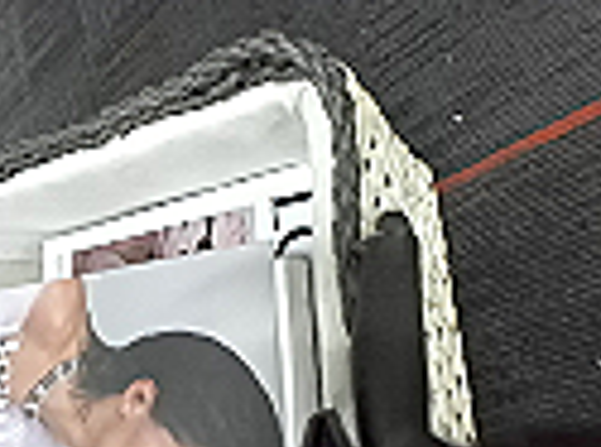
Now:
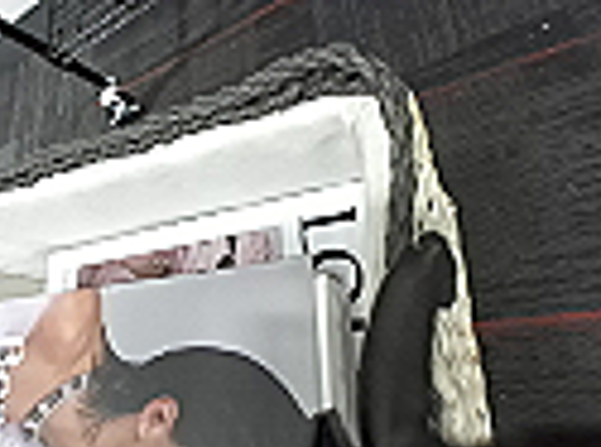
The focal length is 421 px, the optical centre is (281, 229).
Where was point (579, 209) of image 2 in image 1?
[377, 54]
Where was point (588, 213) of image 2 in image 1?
[390, 56]
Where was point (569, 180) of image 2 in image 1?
[358, 22]
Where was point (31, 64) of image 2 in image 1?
out of view
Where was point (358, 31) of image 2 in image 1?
out of view
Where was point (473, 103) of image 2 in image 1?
out of view
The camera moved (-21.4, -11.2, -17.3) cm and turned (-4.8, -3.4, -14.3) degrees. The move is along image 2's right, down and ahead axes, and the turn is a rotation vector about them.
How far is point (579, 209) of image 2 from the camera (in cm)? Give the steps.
Same point in image 1: (377, 54)
Lens distortion: small
Without the rotation = (377, 54) rotated by (4.8, 3.4, 14.3) degrees = (455, 42)
Shift in y = 42 − 209 = -167 px
Pixels from centre = 42 − 229 = -187 px
Depth = (focal length × move down − pixels from centre × move ahead) ÷ shift = (421 × (-11.2) − (-187) × (-17.3)) ÷ (-167) = (-4715.2 − 3235.1) ÷ (-167) = -7950.3 ÷ (-167) = 47.6 cm
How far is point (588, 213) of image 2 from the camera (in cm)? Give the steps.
Same point in image 1: (390, 56)
Lens distortion: small
Without the rotation = (390, 56) rotated by (4.8, 3.4, 14.3) degrees = (468, 47)
Shift in y = 47 − 213 = -166 px
Pixels from centre = 47 − 229 = -182 px
Depth = (focal length × move down − pixels from centre × move ahead) ÷ shift = (421 × (-11.2) − (-182) × (-17.3)) ÷ (-166) = (-4715.2 − 3148.6) ÷ (-166) = -7863.8 ÷ (-166) = 47.4 cm
